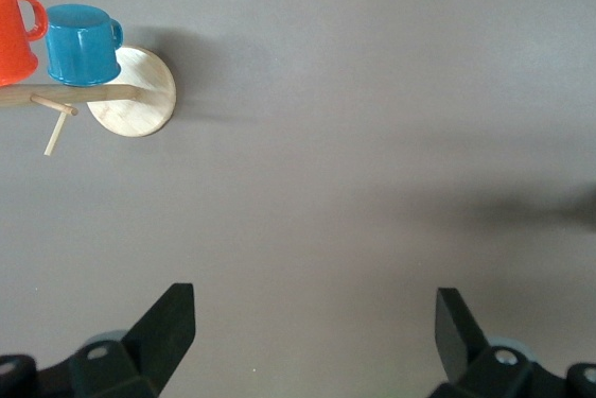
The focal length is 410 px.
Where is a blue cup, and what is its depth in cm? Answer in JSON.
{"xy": [85, 38], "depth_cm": 43.9}
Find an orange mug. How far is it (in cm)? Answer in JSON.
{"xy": [18, 63], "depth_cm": 34.0}
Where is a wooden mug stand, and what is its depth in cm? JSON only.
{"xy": [134, 103], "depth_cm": 59.3}
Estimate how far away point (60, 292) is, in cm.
65.9
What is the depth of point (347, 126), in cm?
60.6
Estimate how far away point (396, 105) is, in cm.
59.9
